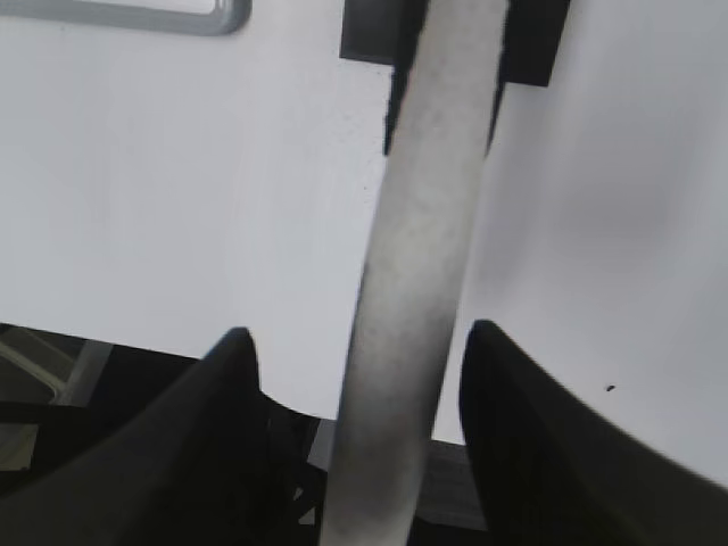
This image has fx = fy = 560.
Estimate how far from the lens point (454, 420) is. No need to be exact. Around 29 centimetres.
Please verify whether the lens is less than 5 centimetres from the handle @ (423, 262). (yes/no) No.
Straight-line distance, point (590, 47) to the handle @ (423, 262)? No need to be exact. Around 15 centimetres.
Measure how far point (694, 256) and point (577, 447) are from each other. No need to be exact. Around 19 centimetres.
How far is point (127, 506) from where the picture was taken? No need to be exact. Around 6 centimetres.
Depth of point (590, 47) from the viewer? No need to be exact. Around 20 centimetres.
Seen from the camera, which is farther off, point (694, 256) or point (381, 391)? Point (694, 256).
